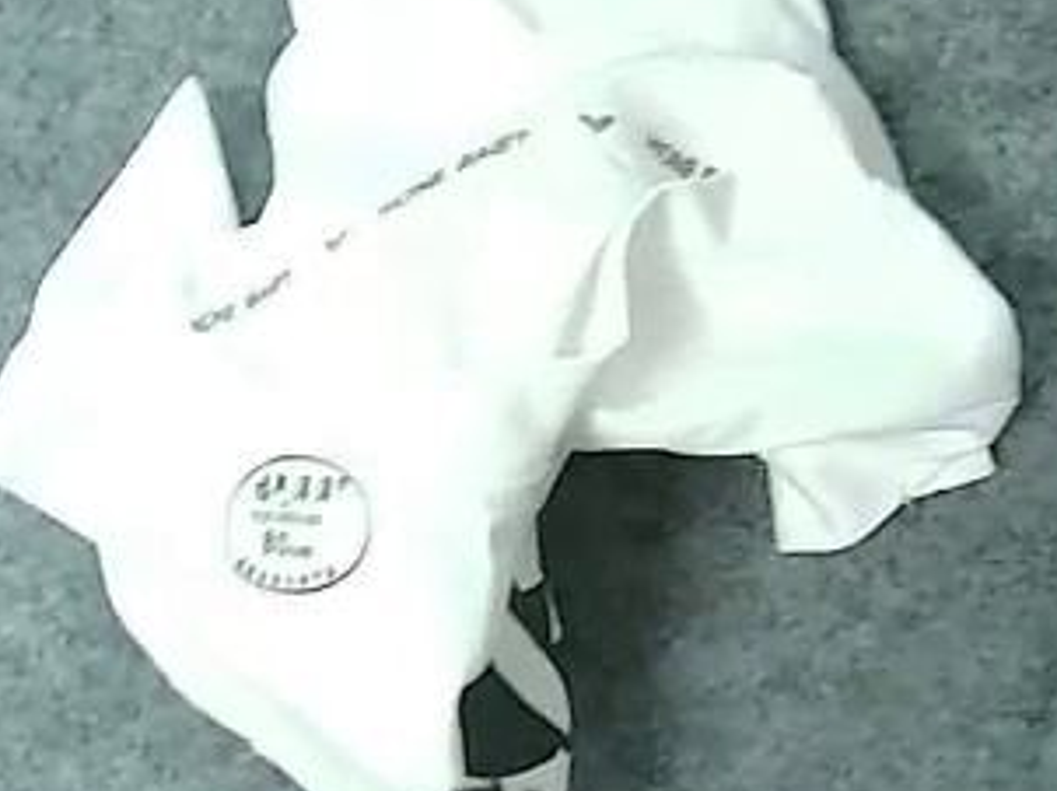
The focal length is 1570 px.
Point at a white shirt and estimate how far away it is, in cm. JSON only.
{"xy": [502, 316], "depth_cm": 24.6}
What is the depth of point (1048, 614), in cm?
28.7
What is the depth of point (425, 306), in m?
0.25
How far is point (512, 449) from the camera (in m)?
0.24
